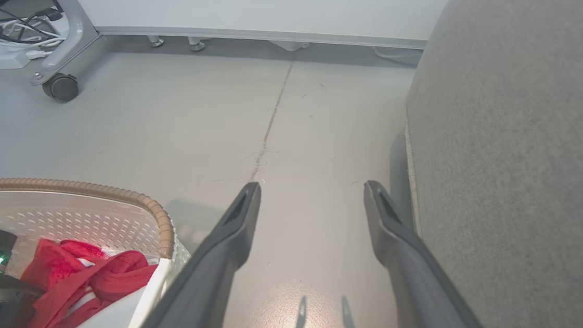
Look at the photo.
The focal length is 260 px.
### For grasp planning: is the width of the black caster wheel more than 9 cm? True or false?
False

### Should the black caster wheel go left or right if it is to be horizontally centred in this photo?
right

